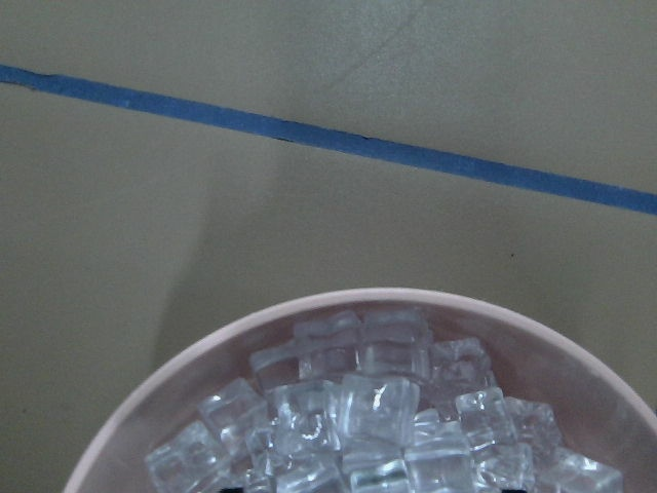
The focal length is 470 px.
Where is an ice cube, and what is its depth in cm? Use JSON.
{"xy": [236, 410], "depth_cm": 18.8}
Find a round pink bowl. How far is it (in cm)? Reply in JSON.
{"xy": [606, 420], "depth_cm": 15.3}
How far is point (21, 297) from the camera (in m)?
0.234
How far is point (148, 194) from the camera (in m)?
0.234
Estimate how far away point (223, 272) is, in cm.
23.4
